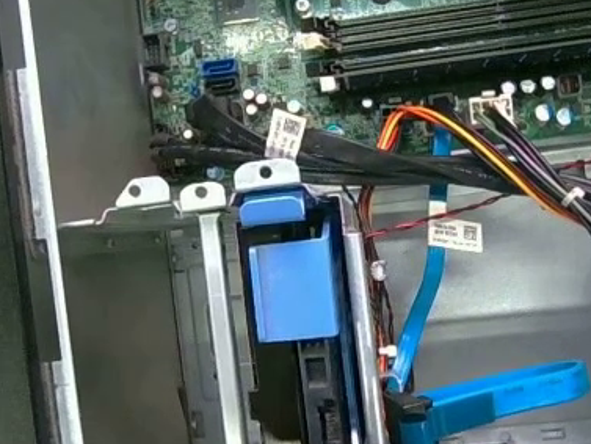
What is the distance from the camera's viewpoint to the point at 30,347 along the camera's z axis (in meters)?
0.158

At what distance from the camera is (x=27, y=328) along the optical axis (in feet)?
0.519

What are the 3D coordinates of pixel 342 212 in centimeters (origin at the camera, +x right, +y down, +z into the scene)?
(1.3, -0.3, 17.5)

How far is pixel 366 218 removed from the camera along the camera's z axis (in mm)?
245

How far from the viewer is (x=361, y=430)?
0.173m

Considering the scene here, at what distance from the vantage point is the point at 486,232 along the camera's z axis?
1.026 feet

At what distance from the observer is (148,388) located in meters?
0.269

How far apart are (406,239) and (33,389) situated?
7.99 inches

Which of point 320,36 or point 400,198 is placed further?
point 400,198

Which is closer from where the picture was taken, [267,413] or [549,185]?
[267,413]

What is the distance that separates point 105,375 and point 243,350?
7.9cm

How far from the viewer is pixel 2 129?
0.522ft

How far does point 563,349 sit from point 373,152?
15.5 cm

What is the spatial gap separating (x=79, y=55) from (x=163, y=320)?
131mm

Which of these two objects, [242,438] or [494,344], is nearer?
[242,438]

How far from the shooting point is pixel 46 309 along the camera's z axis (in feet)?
0.531

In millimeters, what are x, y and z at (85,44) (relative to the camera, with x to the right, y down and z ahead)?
(-82, -69, 246)

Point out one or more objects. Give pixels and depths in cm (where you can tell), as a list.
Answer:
- blue data cable [499, 396]
- disk [287, 286]: 16.5 cm
- silver drive cage [209, 327]
